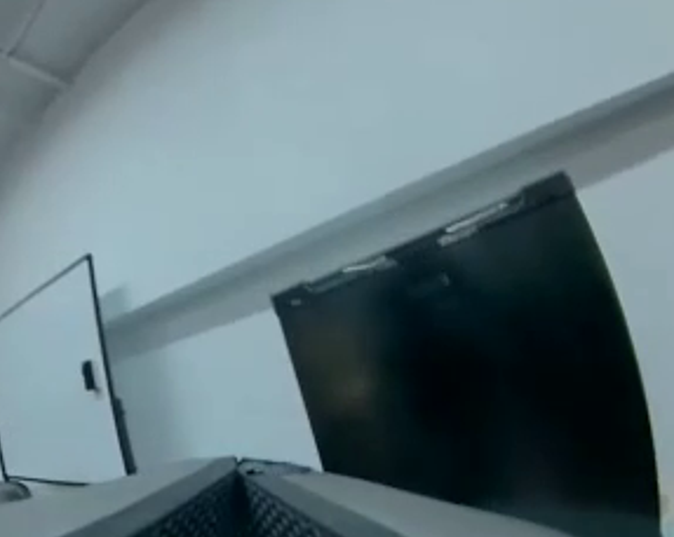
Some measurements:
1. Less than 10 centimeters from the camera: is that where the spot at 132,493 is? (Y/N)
Y
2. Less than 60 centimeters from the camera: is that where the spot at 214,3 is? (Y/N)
N
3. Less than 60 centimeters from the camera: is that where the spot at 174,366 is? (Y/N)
N
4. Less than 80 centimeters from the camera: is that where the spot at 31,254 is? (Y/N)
N
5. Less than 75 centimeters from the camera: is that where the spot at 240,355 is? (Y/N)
N
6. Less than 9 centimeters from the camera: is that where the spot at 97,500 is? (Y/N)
Y
